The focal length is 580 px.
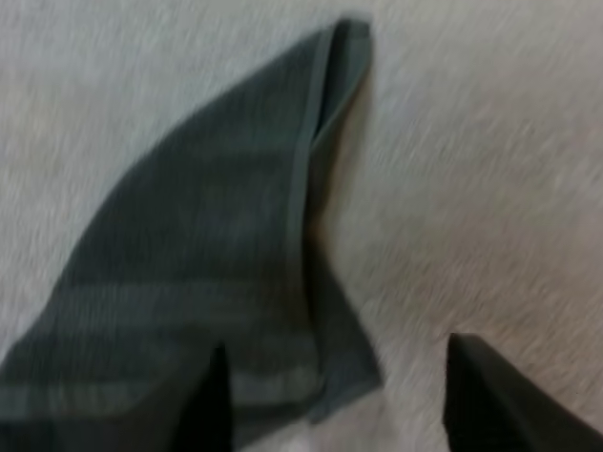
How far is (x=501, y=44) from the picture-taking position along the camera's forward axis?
0.360m

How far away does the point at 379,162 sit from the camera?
34.6cm

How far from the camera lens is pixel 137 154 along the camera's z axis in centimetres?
35.7

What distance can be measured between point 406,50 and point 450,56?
2.7 cm

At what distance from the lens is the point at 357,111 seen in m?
0.354

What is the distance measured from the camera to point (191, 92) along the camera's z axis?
0.362 meters

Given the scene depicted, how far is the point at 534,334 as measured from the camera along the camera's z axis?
0.323 m

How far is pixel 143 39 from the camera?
1.227ft

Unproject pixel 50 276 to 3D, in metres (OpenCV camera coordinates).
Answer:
(-0.146, 0.029, 0.342)

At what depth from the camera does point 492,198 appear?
339 mm

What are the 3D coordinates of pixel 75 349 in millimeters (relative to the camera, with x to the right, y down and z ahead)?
(-95, 52, 246)

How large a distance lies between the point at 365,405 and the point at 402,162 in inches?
5.57

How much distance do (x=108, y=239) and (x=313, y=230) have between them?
0.386ft

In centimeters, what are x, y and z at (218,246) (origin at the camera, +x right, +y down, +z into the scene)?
(-3.6, 0.9, 25.5)

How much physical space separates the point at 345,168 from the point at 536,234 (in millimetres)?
116

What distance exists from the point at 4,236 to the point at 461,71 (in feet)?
0.957

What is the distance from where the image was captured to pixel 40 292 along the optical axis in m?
0.340

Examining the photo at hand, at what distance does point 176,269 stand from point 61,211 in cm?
13.5
